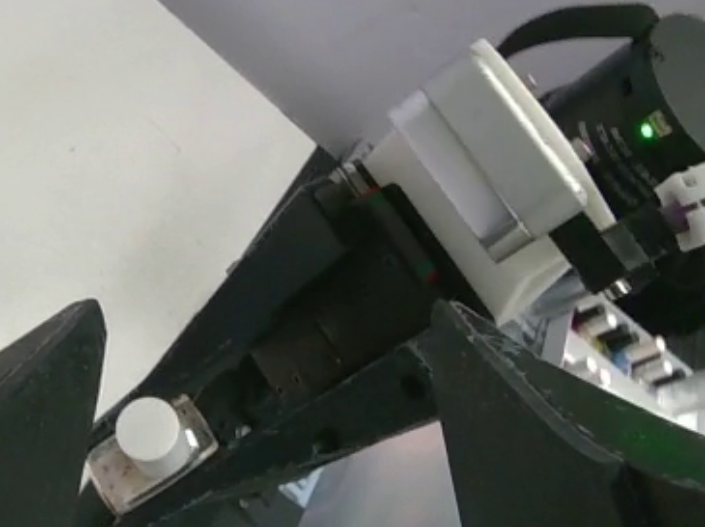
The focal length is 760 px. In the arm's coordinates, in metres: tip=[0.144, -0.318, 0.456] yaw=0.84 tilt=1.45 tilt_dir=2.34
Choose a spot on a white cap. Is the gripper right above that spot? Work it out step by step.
White cap: at (151, 441)
Spot straight below the gripper: (124, 412)
Offset right in the picture ≈ 0.007 m
Offset up in the picture ≈ -0.007 m
Picture right, in the arm's axes = (cos(yaw), sin(yaw)) = (cos(0.84), sin(0.84)) = (0.667, 0.745)
Picture up, in the arm's axes = (-sin(yaw), cos(yaw)) = (-0.745, 0.667)
Move = offset right * picture right + offset up * picture up = 0.007 * (0.667, 0.745) + (-0.007) * (-0.745, 0.667) = (0.010, 0.001) m
Goal = tip + move = (0.144, -0.318) + (0.010, 0.001) = (0.154, -0.317) m
Distance to move = sqrt(0.010^2 + 0.001^2) = 0.010 m
Lined up (within 0.02 m)? 0.010 < 0.02, so yes
